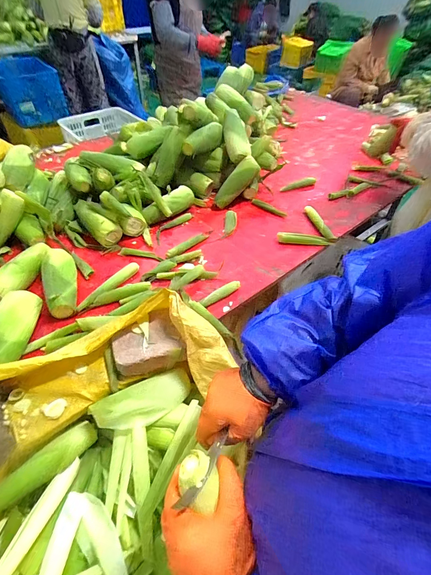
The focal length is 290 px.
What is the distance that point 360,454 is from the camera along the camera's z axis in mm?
184

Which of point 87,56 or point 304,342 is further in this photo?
point 87,56

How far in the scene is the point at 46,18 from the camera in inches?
72.58

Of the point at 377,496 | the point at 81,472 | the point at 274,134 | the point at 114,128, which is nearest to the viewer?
the point at 377,496

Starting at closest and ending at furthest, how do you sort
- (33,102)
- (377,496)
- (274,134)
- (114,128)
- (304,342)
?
(377,496)
(304,342)
(274,134)
(114,128)
(33,102)

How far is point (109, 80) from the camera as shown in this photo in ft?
7.520

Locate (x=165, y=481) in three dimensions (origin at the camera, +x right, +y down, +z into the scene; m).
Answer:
(-0.081, 0.311, 0.469)

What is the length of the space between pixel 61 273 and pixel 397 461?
2.202 feet

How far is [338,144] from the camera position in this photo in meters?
1.241

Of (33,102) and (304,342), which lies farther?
(33,102)

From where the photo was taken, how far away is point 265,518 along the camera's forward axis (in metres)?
0.254

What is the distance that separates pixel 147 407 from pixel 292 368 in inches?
12.06

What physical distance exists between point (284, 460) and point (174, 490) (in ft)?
0.464

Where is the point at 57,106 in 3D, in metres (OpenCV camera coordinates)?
(-1.197, -1.375, 2.131)

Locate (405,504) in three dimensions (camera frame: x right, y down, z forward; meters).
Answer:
(0.098, 0.112, 0.151)

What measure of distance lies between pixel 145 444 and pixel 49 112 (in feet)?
8.347

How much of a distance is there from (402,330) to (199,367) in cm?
38.2

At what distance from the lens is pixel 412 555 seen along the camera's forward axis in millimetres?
144

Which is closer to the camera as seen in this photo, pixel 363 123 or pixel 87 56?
pixel 363 123

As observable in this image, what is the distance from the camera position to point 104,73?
2.235 m

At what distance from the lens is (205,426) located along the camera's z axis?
0.372 m

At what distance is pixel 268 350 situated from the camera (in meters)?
0.356

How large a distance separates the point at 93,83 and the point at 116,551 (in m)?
2.860
